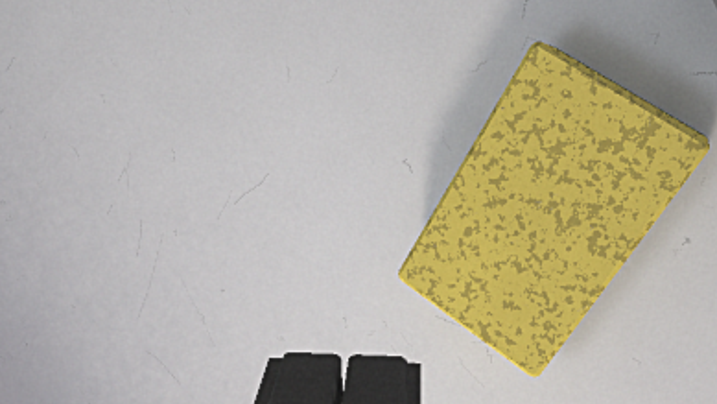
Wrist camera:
to get to point column 115, row 399, which way does the gripper go and how far on each axis You'd move 17.7 centimeters left, 20.2 centimeters down and 22.4 centimeters forward.
To grab the sponge, do I steer left or right? From what I can see, right.
What is the forward (approach-axis) distance from the jaw tips to the sponge? Roughly 13.9 centimeters ahead of the tips.
From the tips of the fingers, how far is it to point column 321, row 154? The gap is 21.4 centimeters.
